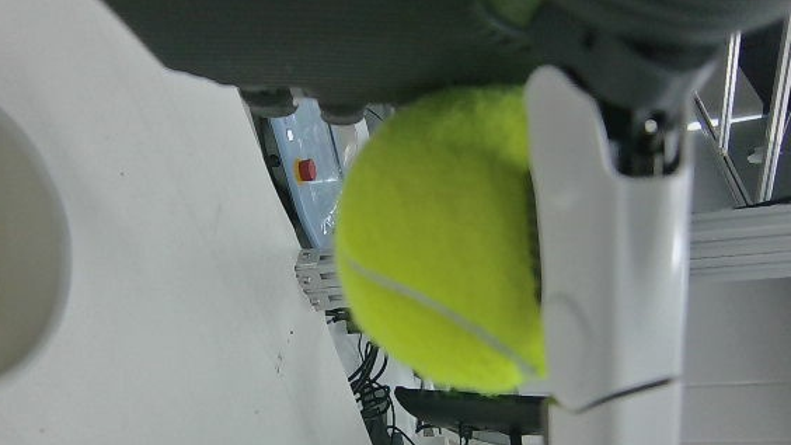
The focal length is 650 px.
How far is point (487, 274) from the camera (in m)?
0.103
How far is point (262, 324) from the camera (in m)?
0.597
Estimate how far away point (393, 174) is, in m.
0.107
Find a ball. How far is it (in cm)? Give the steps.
Position in the image: (441, 240)
Edge pixels: (427, 97), (445, 386)
Size in the image = sqrt((445 - 427)**2 + (386 - 97)**2) = 290 px
True size ~ 5.1 cm
Distance = focal length * true size / size in the image = 650 * 5.1 / 290 = 11.4 cm
